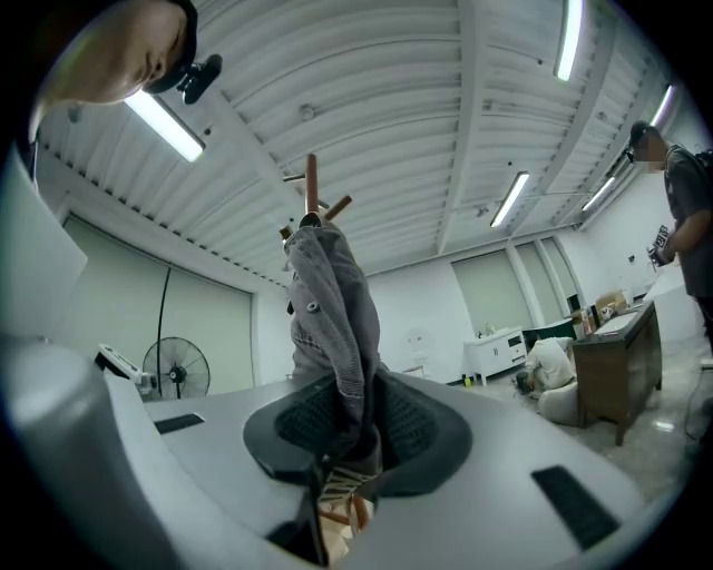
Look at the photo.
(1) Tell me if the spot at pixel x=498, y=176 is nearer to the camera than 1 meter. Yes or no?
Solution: No.
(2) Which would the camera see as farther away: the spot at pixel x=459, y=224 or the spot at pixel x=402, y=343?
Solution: The spot at pixel x=402, y=343.
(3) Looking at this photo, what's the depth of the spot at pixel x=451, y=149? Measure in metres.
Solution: About 2.08 meters.
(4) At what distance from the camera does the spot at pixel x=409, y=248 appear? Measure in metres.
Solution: About 4.86 meters.
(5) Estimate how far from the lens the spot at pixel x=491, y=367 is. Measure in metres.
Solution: About 3.33 meters.
